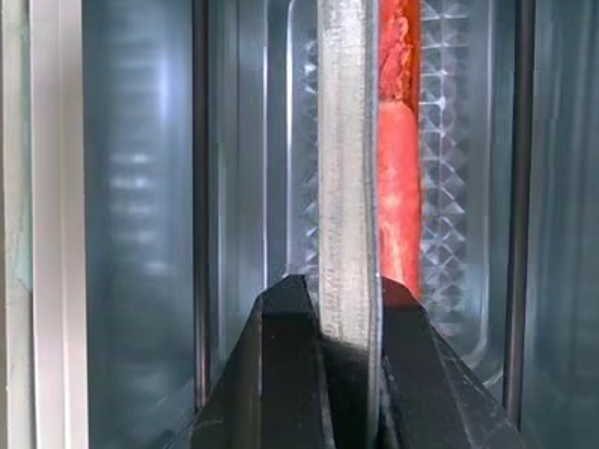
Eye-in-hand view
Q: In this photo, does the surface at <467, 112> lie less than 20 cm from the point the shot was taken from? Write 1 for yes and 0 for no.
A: 0
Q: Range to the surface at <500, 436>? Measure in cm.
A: 6.3 cm
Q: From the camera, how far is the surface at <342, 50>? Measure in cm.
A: 6.7 cm
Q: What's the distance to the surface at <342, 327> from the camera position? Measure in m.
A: 0.068 m
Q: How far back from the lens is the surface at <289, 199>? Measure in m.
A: 0.367 m
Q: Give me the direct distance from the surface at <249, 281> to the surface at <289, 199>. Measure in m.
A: 0.057 m
